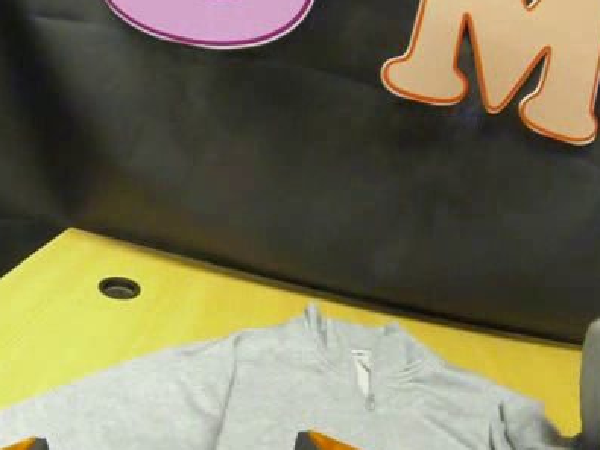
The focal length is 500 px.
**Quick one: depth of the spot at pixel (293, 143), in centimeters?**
59.0 cm.

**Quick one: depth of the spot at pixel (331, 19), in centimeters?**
53.3 cm.

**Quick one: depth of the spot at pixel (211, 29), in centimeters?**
53.4 cm.

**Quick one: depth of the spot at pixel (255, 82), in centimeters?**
56.3 cm.

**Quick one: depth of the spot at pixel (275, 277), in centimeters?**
66.9 cm.

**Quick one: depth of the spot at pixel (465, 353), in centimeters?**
60.5 cm.

